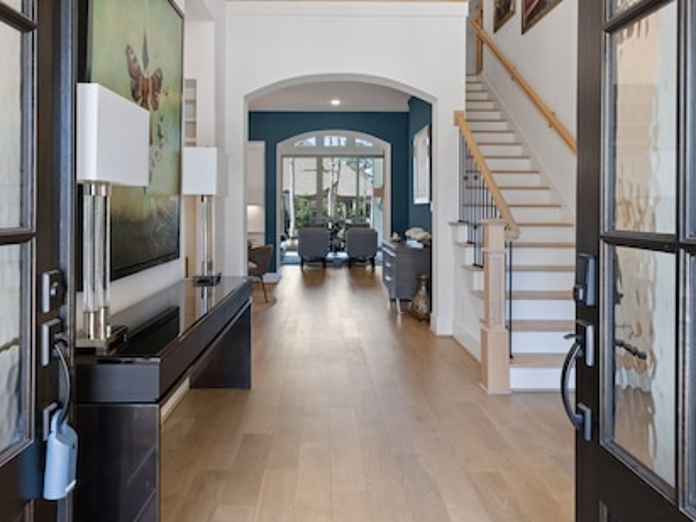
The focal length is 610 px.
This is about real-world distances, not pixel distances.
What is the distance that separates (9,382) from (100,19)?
1.63m

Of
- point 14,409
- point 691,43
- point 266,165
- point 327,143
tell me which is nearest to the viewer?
point 691,43

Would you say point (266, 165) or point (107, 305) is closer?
point (107, 305)

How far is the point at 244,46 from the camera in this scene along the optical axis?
5943 mm

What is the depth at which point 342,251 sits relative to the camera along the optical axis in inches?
589

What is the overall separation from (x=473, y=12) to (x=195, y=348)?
400 inches

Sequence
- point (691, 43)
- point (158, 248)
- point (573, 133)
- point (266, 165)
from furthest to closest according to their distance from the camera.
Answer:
1. point (266, 165)
2. point (573, 133)
3. point (158, 248)
4. point (691, 43)

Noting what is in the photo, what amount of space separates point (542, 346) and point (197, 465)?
280cm

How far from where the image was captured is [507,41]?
748 cm

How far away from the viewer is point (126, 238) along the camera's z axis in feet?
8.88

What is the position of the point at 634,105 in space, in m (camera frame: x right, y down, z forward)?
(0.59, -0.32, 1.28)

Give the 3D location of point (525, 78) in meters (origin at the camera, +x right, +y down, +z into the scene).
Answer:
(1.97, -2.03, 6.81)

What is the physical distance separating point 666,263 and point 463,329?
15.4ft

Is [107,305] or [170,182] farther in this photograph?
[170,182]

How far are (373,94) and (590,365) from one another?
9378mm

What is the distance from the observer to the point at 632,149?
51.0 inches

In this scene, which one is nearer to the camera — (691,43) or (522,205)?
(691,43)

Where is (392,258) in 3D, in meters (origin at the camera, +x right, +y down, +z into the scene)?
(0.54, -0.04, 7.69)

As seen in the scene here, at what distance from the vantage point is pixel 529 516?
2573mm

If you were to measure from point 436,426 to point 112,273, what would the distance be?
2.07 m

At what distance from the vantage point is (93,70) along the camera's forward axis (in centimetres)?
226

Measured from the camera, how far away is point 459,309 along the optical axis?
5.99m

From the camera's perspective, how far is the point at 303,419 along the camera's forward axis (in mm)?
3734
